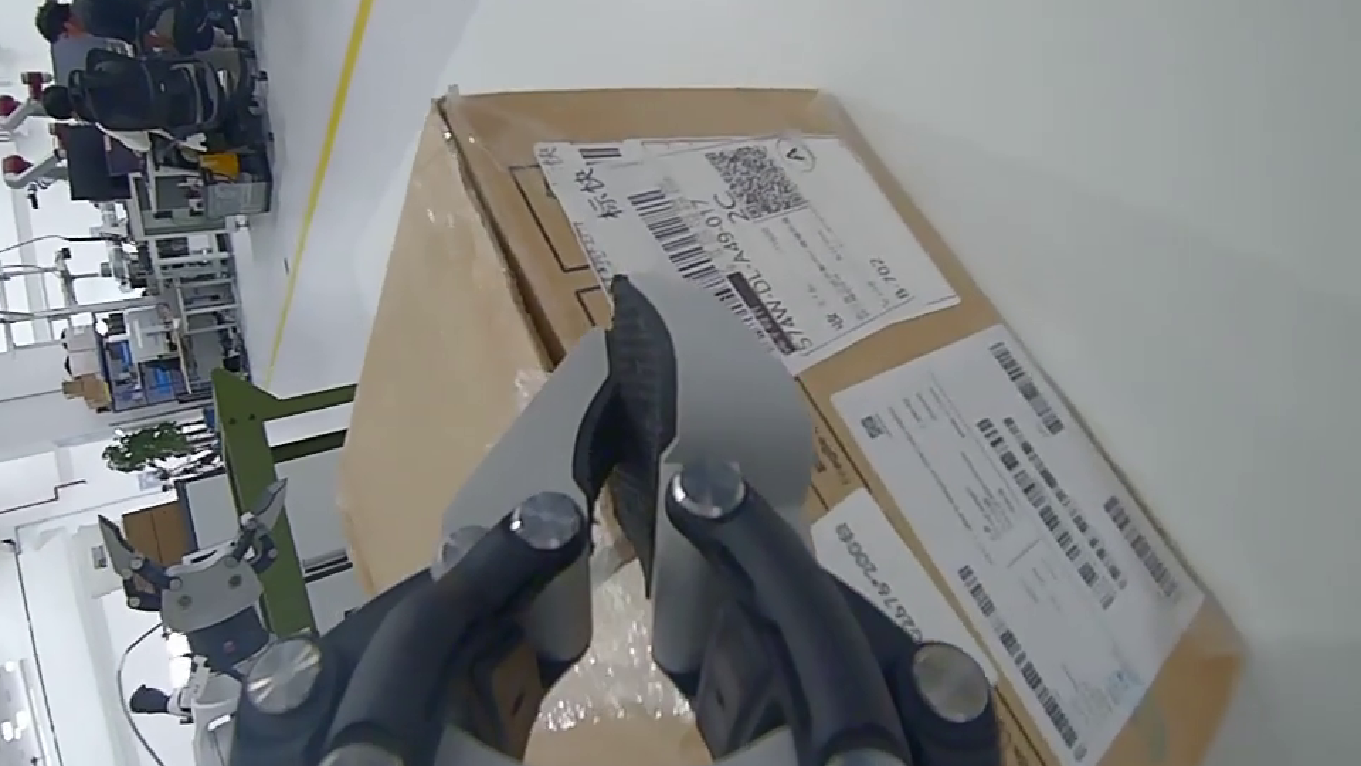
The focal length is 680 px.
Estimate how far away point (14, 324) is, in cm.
515.9
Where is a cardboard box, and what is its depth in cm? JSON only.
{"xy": [494, 282], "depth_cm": 15.7}
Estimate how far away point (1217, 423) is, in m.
0.181
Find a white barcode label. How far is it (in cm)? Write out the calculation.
Pixel: (1037, 532)
Opposite edges: (925, 355), (1141, 697)
Size in pixels = √((1141 − 925)² + (697 − 355)²) = 404 px
Actual size ≈ 10.6 cm
Distance from the camera = focal length × actual size ÷ size in pixels = 680 × 10.6 ÷ 404 = 17.8 cm
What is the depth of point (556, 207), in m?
0.165
